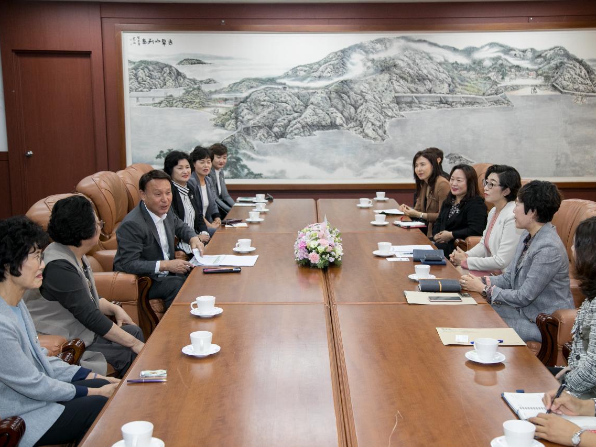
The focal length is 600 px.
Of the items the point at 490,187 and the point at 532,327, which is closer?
the point at 532,327

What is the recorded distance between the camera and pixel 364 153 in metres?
7.25

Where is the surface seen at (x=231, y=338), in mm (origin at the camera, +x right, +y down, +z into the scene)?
(-242, 420, 2194)

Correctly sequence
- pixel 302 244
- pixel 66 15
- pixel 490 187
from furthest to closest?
pixel 66 15
pixel 490 187
pixel 302 244

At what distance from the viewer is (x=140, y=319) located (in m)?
3.53

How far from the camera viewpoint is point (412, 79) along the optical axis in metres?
7.09

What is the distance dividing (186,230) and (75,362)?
1930mm

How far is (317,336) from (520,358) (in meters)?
0.71

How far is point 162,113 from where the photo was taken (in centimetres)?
717

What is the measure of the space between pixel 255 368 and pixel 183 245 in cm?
266

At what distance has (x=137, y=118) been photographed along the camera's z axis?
23.5 ft

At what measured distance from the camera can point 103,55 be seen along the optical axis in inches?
278

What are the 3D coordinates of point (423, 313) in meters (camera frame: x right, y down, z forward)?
(0.52, 0.37, 2.49)

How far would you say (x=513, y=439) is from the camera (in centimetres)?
142

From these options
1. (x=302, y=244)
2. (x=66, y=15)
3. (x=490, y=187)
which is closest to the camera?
(x=302, y=244)

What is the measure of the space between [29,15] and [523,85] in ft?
19.0

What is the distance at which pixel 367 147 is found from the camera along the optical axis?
285 inches

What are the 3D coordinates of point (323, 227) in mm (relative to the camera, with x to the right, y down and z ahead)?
(139, 20, 3256)

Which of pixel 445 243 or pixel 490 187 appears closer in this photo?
pixel 490 187

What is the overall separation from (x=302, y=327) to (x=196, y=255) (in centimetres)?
131

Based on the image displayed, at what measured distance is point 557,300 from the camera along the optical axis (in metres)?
2.97

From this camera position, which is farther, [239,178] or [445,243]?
[239,178]

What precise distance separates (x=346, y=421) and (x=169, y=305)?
2418 mm
